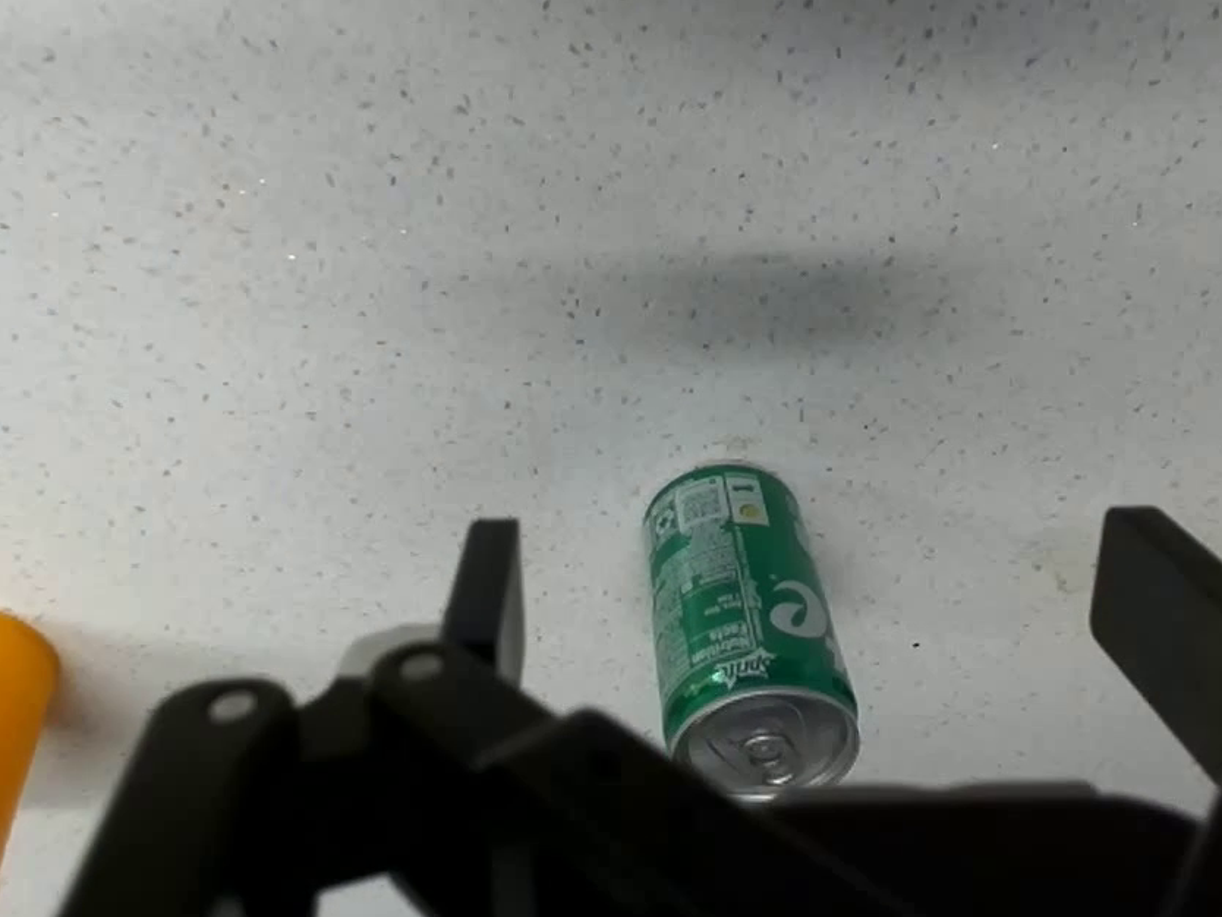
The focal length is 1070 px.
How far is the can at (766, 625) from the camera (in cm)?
32.5
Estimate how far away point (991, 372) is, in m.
0.357
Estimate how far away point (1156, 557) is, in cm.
14.2
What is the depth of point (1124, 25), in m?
0.291
